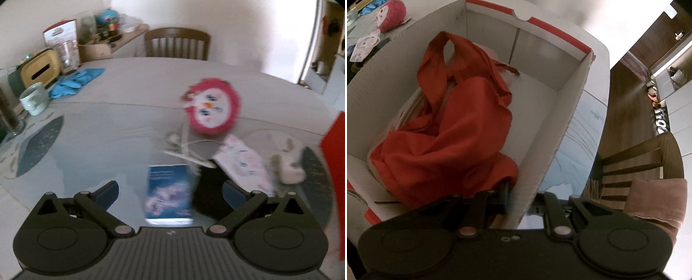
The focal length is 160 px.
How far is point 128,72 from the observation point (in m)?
0.467

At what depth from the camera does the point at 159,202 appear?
17.8cm

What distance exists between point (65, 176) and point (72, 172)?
15 millimetres

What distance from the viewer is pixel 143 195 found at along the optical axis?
8.36 inches

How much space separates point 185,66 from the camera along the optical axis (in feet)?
1.583

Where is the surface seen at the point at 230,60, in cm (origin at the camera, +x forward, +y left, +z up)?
(105.2, -44.9, 63.3)

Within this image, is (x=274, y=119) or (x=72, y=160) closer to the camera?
(x=72, y=160)

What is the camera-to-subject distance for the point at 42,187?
210 millimetres

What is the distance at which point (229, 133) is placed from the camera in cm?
28.7

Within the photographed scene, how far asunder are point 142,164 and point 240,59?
1.179 metres

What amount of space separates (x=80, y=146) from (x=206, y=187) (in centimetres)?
23.4

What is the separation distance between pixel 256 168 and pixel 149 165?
15.9 cm

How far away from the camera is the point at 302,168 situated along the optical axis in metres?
0.229

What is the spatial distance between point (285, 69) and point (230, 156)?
130.7 centimetres

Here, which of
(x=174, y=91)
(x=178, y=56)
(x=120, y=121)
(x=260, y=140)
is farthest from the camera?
(x=178, y=56)

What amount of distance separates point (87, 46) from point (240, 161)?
2.399 ft

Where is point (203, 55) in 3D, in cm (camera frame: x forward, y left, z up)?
(99.1, -22.0, 61.1)

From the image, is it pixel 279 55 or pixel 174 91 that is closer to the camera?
pixel 174 91

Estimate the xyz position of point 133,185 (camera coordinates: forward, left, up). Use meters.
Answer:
(0.223, 0.054, -0.061)

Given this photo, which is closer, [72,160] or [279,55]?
[72,160]

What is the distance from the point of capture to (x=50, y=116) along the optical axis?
0.342m

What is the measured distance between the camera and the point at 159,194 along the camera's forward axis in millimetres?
185

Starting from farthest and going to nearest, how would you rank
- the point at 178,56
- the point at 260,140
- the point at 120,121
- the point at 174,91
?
the point at 178,56 > the point at 174,91 > the point at 120,121 > the point at 260,140
